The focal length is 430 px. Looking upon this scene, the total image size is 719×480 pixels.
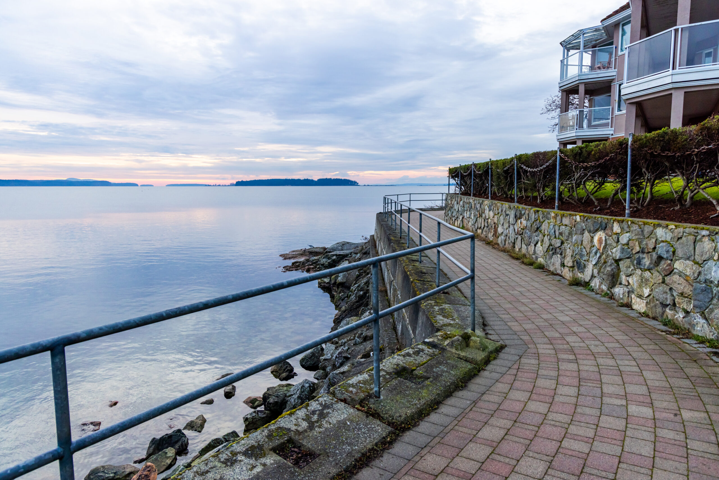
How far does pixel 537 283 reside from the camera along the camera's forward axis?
7793 mm

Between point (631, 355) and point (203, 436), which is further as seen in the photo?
point (203, 436)

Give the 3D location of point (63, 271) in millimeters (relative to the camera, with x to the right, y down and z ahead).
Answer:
(-22249, 2353, 32594)

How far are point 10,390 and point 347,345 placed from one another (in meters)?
10.6

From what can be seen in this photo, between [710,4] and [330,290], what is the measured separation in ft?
58.3

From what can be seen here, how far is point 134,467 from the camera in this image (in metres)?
7.07

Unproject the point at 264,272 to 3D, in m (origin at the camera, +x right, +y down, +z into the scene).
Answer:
(-6.25, 2.14, 28.62)

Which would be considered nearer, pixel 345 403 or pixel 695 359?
pixel 345 403

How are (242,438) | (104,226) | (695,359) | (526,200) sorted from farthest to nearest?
(104,226) → (526,200) → (695,359) → (242,438)

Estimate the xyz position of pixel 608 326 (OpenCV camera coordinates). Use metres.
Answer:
(3.00, 1.05, 5.23)

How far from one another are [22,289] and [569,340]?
108ft

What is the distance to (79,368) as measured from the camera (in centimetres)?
1423

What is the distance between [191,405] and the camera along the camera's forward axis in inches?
405

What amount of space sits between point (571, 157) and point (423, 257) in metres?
4.23

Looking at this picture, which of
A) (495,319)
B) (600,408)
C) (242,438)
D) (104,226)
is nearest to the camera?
(242,438)

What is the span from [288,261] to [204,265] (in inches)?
240

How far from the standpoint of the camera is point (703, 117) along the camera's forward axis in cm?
1588

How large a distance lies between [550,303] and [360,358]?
3.72 m

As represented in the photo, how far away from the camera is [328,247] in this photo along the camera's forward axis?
33.4m

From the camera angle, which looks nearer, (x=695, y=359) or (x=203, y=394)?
(x=203, y=394)

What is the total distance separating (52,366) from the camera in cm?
161

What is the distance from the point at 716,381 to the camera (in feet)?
12.1

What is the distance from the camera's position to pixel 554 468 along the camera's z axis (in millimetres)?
2494
